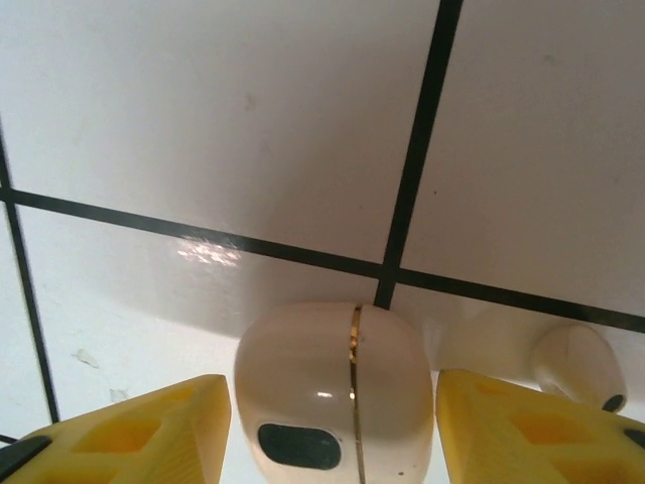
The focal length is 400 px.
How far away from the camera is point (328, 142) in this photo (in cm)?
8.2

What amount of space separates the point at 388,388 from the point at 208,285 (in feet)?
0.170

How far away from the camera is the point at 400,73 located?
75mm

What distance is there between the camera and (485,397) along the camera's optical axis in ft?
0.242

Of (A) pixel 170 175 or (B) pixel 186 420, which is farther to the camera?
(A) pixel 170 175

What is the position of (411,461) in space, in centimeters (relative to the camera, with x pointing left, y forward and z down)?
(-2.0, 8.6, 4.7)

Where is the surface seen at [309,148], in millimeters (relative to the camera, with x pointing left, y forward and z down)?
(3, 83, -20)

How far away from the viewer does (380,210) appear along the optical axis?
86 mm

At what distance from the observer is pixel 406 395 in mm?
80

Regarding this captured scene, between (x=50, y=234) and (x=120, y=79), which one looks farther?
(x=50, y=234)

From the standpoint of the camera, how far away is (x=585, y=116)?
0.072 metres

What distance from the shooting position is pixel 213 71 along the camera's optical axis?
0.265ft

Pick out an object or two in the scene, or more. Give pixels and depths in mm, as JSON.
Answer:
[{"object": "cream pod", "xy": [323, 353], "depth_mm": 82}]

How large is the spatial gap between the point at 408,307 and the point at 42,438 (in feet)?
0.244

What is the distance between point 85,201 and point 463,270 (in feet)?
0.305

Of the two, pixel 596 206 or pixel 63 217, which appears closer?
pixel 596 206

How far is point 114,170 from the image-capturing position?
94mm

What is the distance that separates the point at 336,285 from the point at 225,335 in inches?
1.39
